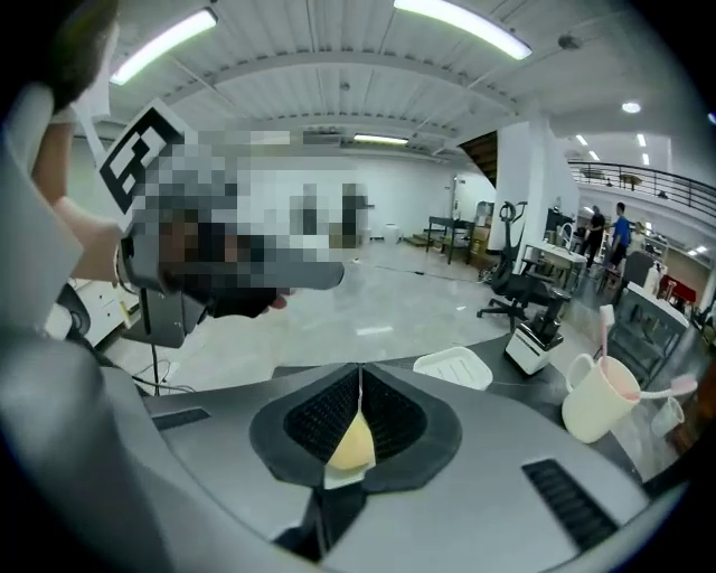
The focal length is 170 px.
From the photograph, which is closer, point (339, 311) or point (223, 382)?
point (223, 382)

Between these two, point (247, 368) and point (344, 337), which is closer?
point (247, 368)

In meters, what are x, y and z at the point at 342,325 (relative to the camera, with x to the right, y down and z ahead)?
(-0.163, 0.401, 1.494)

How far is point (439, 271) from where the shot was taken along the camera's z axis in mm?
2727

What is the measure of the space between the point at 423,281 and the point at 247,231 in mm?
2485

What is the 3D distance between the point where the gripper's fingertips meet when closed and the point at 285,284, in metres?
0.07

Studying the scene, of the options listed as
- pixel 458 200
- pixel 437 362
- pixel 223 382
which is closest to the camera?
pixel 437 362

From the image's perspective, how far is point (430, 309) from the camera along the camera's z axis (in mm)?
1712

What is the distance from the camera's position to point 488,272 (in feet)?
7.19

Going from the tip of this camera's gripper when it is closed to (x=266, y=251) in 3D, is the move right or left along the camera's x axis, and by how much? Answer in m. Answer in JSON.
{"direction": "left", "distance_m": 0.051}

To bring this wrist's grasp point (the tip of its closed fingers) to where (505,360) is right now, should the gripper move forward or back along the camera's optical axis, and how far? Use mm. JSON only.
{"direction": "forward", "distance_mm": 120}

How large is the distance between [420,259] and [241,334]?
127.98 inches

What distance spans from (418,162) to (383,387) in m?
5.81

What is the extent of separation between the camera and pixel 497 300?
64.61 inches

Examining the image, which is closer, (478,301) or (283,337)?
(283,337)

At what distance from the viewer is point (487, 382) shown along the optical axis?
17.4 cm

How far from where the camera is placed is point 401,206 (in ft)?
16.03

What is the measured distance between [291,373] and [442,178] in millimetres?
5986

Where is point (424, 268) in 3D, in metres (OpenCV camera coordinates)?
(1.127, -0.226, 2.889)

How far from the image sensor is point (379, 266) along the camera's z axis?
2937mm

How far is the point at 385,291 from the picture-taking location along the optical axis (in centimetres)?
208.5

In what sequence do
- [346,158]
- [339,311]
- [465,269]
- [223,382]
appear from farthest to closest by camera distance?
[346,158], [465,269], [339,311], [223,382]

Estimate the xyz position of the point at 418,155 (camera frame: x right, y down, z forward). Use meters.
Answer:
(1.654, -3.589, 4.040)

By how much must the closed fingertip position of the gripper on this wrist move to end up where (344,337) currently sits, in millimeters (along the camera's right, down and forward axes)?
(-132, 414, 1243)

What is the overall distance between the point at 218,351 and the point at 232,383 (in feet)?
1.29

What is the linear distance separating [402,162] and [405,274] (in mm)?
3839

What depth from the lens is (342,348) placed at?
48.72 inches
